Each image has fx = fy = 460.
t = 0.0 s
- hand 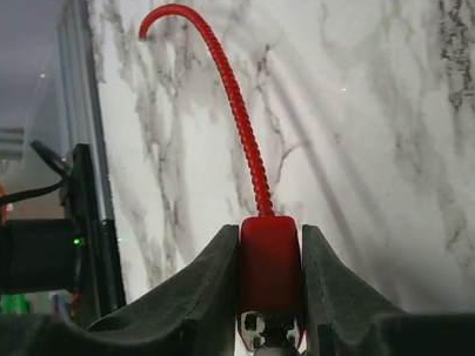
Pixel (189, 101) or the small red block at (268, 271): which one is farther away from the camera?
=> Pixel (189, 101) is further away.
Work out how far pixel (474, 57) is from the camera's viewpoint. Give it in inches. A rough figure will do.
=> 5 inches from the camera.
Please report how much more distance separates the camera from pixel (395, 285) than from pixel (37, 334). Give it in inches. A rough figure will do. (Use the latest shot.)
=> Roughly 4 inches farther from the camera.
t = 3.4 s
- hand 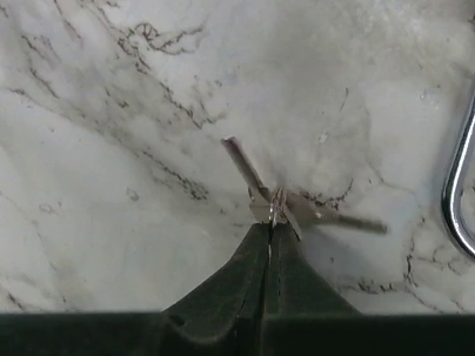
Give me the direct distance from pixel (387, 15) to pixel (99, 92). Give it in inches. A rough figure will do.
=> Around 4 inches.
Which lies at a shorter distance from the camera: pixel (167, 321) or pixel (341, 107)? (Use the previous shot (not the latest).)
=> Pixel (167, 321) is closest.
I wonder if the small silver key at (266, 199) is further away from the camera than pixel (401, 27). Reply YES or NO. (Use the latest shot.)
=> YES
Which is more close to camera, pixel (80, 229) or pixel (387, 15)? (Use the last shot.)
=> Pixel (387, 15), I think.
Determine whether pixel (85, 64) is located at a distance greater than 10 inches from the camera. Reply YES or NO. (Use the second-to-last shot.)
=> YES
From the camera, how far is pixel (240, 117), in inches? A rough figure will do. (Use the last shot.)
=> That's 7 inches.
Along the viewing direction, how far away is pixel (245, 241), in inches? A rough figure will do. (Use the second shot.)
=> Pixel (245, 241) sits about 5 inches away.
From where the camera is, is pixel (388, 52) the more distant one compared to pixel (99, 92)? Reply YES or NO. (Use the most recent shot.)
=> NO
